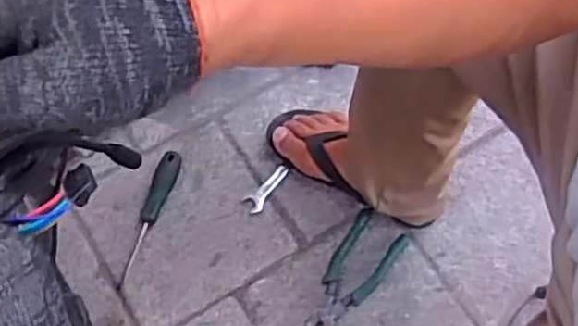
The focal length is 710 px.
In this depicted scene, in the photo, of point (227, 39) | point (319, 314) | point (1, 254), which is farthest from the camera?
point (319, 314)

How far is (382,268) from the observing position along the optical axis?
972mm

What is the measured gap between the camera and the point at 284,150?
102.9 centimetres

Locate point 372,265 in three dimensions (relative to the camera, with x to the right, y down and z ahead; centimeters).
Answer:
(11.4, 14.0, 97.2)

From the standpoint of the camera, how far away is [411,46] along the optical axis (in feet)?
1.302

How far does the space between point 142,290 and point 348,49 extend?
26.24 inches

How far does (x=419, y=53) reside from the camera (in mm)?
404

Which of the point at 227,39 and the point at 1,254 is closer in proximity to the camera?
the point at 1,254

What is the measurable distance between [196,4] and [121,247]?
720 mm

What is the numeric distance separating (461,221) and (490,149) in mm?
124

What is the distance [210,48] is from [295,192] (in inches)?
26.82

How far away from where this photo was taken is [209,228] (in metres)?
0.996

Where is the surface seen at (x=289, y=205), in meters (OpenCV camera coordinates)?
(0.000, 0.060, 1.005)

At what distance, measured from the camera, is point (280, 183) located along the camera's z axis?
1017mm

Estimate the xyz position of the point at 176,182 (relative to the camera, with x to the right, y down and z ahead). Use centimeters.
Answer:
(-16.4, 2.9, 101.8)

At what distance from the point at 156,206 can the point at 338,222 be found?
0.857 ft

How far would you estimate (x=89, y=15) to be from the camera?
0.296m

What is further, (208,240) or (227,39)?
(208,240)

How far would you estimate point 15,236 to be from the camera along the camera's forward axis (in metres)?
0.283

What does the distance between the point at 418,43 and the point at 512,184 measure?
673 millimetres

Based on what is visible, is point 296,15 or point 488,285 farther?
point 488,285

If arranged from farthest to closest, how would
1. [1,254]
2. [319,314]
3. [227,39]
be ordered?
1. [319,314]
2. [227,39]
3. [1,254]

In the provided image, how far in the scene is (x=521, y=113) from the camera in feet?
2.156
